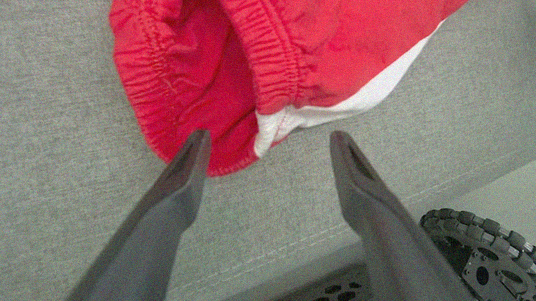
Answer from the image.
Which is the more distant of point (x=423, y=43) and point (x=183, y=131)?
point (x=423, y=43)

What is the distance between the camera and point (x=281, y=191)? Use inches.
6.2 inches

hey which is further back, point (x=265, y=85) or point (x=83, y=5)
point (x=83, y=5)

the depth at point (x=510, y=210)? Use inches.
26.3 inches

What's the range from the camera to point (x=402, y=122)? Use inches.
7.3 inches

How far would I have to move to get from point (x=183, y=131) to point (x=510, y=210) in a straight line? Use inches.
31.6 inches

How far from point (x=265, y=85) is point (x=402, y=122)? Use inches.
4.8 inches

